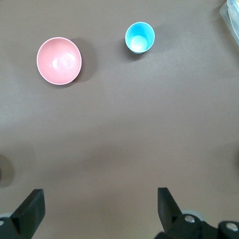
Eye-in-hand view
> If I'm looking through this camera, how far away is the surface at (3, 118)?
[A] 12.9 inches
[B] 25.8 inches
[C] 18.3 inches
[B] 25.8 inches
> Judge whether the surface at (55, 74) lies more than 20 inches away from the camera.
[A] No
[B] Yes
[B] Yes
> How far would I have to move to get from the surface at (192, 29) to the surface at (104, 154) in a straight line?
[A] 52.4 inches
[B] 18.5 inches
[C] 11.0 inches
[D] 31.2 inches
[B] 18.5 inches
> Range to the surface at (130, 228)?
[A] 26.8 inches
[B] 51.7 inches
[A] 26.8 inches
